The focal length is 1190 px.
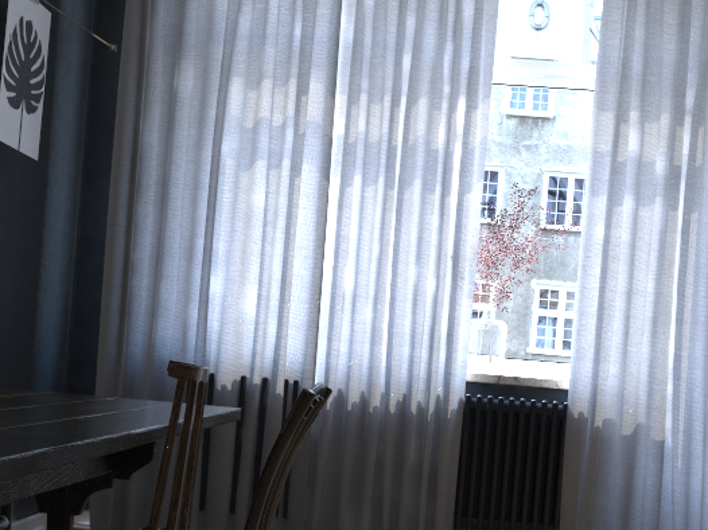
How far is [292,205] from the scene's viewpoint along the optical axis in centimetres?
513

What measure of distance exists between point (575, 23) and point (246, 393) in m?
2.23

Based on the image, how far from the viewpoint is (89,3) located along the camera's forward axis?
544 centimetres

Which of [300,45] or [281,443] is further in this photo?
[300,45]

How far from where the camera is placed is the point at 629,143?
5.04 m

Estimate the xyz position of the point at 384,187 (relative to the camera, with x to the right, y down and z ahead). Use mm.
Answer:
(130, -326, 5113)

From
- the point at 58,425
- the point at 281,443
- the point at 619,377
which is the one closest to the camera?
the point at 58,425

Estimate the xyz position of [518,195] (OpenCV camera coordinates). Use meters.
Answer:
(0.68, -0.28, 4.95)

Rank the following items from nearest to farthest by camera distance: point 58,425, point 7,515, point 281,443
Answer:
point 58,425 < point 281,443 < point 7,515

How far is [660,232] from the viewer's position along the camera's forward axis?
16.4ft

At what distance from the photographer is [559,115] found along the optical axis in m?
5.46

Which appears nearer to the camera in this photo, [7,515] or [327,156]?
[7,515]

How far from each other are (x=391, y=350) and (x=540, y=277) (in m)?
0.85

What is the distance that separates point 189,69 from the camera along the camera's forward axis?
5.28 m

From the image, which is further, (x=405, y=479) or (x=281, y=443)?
(x=405, y=479)

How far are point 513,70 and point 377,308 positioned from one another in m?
1.31

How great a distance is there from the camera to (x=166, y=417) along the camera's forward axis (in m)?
2.43

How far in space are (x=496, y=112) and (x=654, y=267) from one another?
1059 millimetres

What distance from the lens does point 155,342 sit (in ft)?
17.0

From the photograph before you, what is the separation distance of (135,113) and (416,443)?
187 cm

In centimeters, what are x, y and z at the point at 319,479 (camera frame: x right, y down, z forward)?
(-15, 91, 500)

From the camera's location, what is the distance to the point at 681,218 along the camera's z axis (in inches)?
196

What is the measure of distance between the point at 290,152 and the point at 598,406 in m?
1.71
